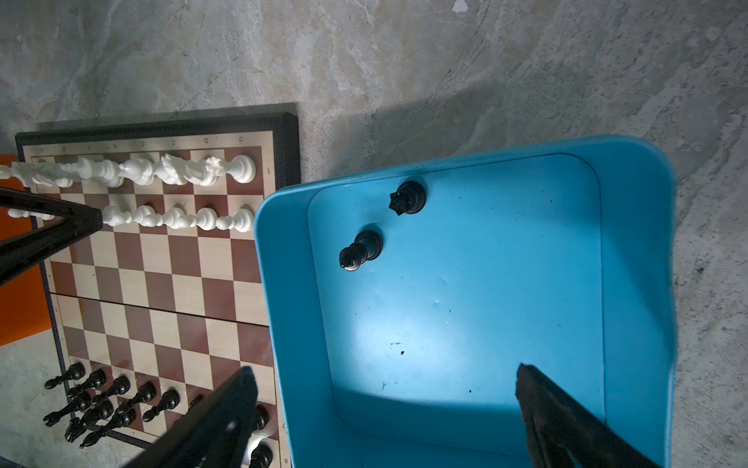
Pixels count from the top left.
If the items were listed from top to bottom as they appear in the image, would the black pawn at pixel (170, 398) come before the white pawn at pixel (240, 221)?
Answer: no
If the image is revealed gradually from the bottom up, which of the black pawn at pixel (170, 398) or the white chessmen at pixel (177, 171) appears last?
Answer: the white chessmen
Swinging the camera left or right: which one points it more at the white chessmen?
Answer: left
